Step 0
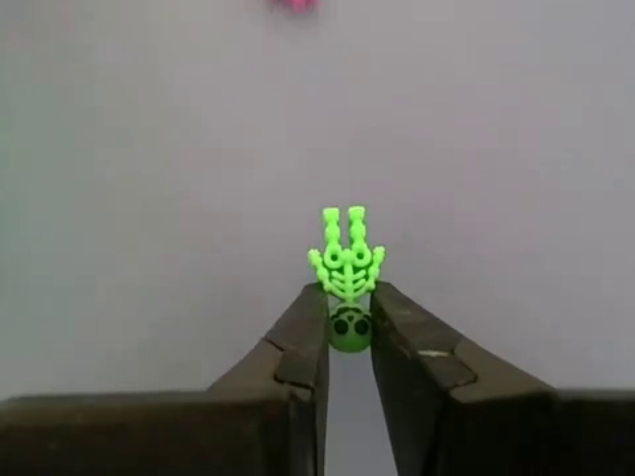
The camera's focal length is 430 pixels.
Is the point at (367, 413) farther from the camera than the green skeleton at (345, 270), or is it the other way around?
point at (367, 413)
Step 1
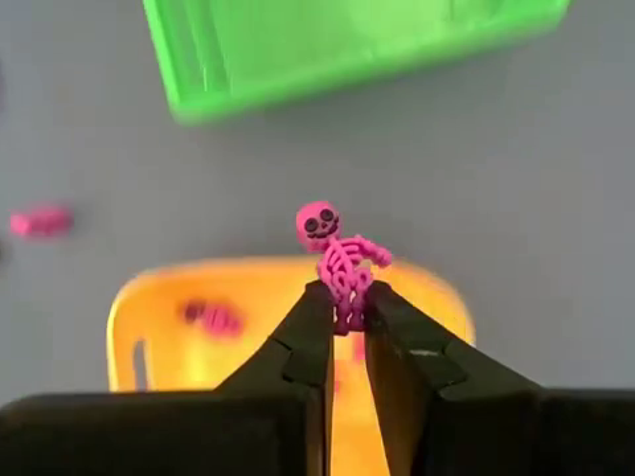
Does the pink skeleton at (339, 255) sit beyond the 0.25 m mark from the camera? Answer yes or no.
No
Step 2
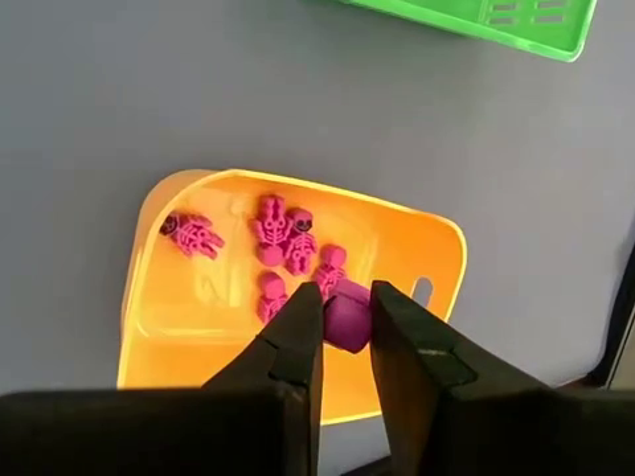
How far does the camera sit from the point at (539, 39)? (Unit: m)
0.230
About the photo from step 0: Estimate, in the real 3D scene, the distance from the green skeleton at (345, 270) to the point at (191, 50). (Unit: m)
0.101
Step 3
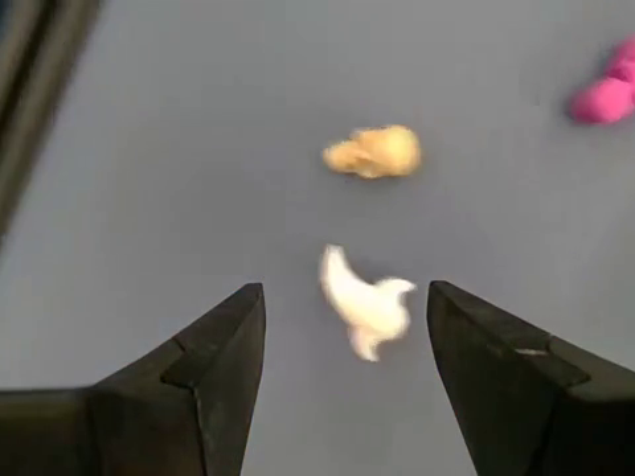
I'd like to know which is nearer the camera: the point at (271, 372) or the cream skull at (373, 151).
cream skull at (373, 151)
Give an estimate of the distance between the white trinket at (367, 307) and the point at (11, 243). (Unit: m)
0.114
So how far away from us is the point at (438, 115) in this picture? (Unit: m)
0.129
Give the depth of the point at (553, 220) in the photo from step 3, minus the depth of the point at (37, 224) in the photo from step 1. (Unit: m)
-0.086
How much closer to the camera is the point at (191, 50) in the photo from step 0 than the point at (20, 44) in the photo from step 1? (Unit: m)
0.086
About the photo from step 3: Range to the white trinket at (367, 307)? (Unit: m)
0.132
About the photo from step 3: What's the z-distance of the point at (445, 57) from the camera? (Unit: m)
0.126
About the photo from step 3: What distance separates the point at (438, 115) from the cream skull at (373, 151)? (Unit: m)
0.026
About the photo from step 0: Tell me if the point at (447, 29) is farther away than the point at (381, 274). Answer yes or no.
Yes
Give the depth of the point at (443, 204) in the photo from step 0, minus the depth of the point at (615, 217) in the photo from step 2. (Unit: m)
-0.269
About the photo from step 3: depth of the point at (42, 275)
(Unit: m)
0.135
